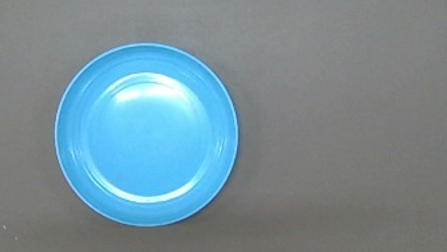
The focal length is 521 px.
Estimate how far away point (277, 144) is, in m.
0.580
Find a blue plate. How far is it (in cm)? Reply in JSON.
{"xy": [148, 134], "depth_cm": 57.7}
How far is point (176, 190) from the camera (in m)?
0.578
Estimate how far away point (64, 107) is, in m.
0.559
